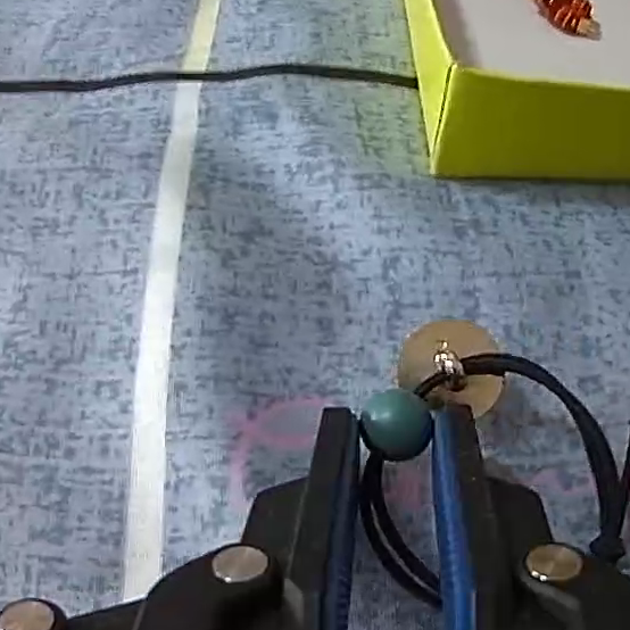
which one closer to camera, the tray at [557, 124] or the teal bead at [399, 427]?
A) the tray B) the teal bead
B
Would you say the teal bead at [399, 427] is wider than 2.2 cm?
A) No B) Yes
A
